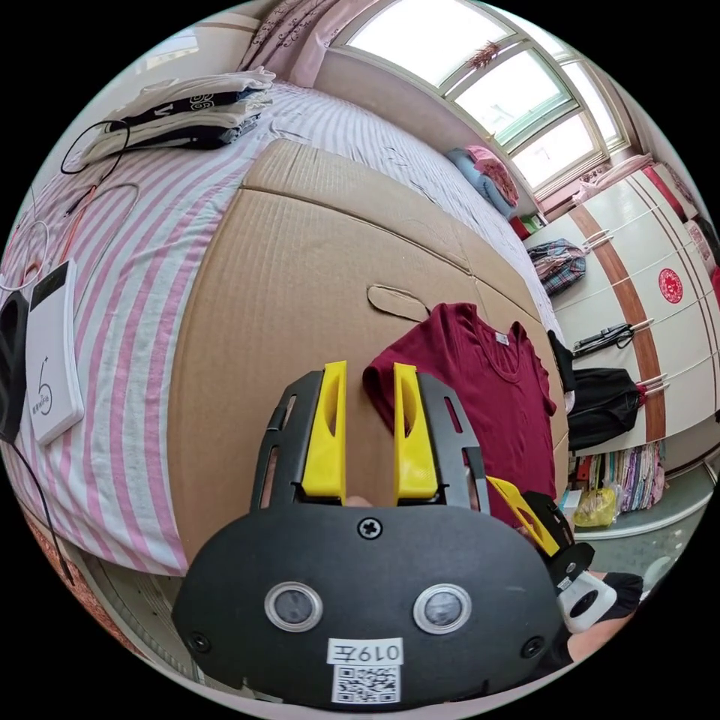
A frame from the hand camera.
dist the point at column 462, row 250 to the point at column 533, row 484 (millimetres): 734
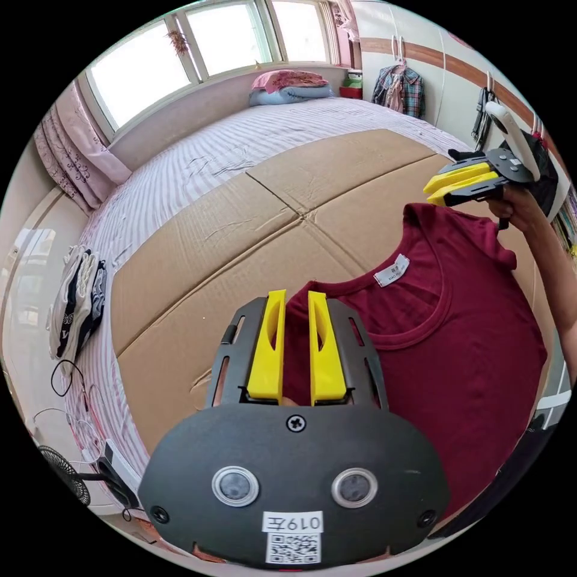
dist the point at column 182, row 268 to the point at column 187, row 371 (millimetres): 224
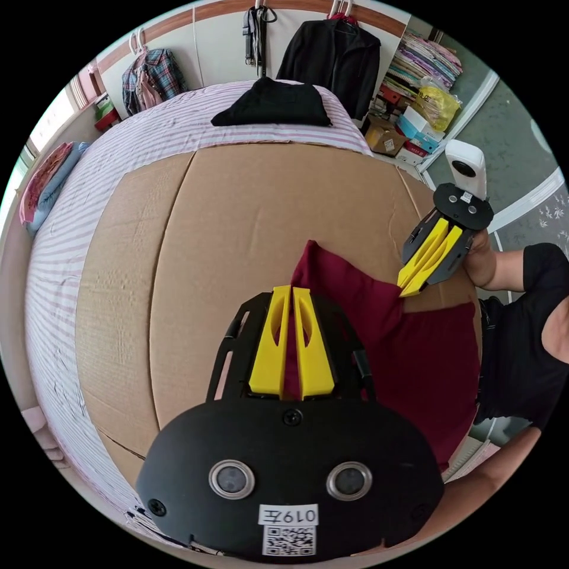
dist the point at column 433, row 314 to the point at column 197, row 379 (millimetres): 468
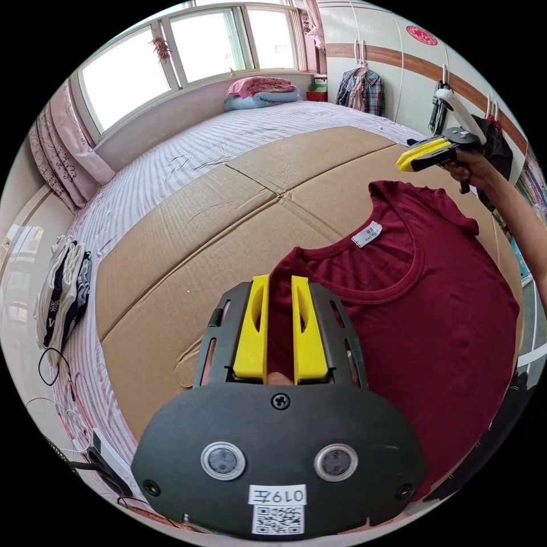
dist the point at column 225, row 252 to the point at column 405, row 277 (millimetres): 326
